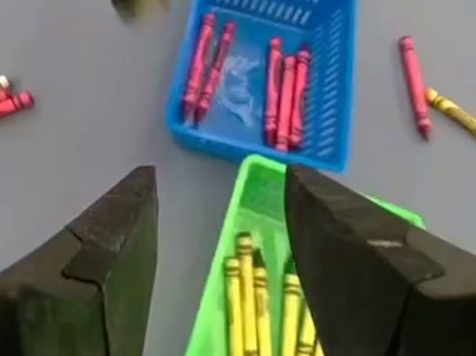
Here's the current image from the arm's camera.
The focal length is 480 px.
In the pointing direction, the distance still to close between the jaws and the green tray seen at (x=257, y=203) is 0.18 m.
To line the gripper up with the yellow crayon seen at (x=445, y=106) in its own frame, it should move 0.20 m right and 0.07 m down.
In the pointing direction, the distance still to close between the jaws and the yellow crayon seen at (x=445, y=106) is 0.26 m.
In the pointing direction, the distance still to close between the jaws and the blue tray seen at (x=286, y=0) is 0.28 m.
